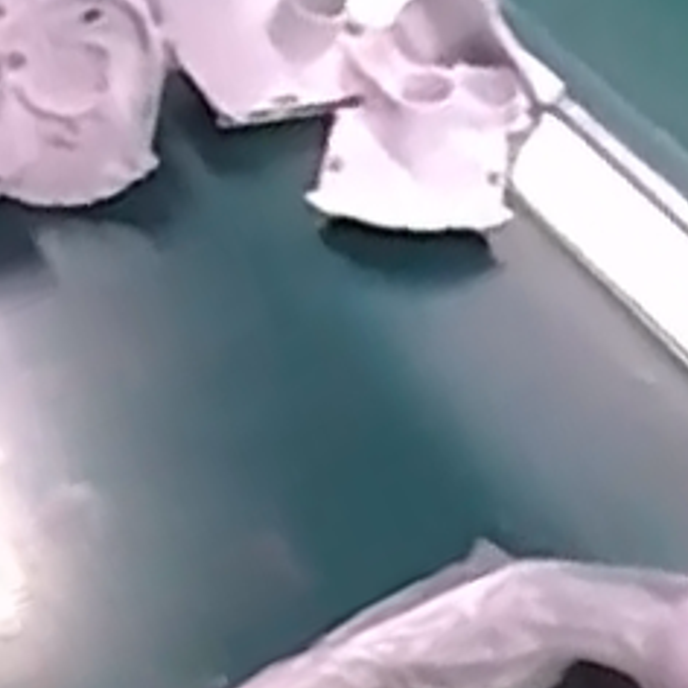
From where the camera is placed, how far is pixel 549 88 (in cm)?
68.2

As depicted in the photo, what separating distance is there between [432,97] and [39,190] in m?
0.146

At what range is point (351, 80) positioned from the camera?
26.23 inches

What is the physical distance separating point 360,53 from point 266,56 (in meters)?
0.036

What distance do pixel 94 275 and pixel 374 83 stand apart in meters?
0.135

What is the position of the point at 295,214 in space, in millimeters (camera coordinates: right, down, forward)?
(-17, -46, 621)

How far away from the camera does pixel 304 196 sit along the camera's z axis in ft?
2.034

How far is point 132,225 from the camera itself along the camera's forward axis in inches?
24.56

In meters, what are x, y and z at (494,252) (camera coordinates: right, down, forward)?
(0.052, -0.032, 0.612)

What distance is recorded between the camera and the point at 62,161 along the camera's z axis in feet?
2.032

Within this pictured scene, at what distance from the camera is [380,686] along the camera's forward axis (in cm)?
37.5

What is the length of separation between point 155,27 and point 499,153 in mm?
134

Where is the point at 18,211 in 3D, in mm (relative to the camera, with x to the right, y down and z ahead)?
(-116, -47, 616)

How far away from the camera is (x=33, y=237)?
2.013 ft

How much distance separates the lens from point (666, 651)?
0.372 meters

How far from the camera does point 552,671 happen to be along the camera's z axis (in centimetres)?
38.2
